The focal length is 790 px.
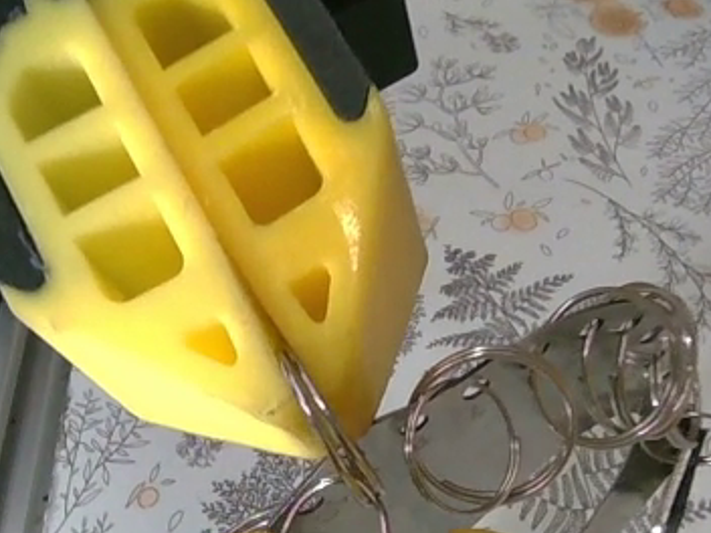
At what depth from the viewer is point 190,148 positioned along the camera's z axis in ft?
0.311

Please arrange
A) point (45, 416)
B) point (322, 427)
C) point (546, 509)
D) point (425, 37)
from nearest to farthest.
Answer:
point (322, 427)
point (546, 509)
point (45, 416)
point (425, 37)

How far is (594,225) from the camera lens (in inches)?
13.49

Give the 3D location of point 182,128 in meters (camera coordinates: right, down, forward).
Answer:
(-0.021, -0.017, 0.096)

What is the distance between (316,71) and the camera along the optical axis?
97 millimetres

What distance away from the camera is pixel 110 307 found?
90 millimetres

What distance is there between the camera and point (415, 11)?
0.459 m

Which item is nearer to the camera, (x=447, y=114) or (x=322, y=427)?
(x=322, y=427)

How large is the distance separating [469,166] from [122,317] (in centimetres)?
29.8

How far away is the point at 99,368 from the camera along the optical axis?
9.3cm

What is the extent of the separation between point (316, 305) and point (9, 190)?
0.040 meters

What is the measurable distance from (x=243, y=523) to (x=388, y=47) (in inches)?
7.02

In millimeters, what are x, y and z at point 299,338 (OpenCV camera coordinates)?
(-6, 8, 90)

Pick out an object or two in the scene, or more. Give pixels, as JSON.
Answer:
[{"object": "silvery key", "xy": [635, 489]}]

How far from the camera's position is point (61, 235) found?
0.303 ft

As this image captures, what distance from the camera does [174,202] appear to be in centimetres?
9.2
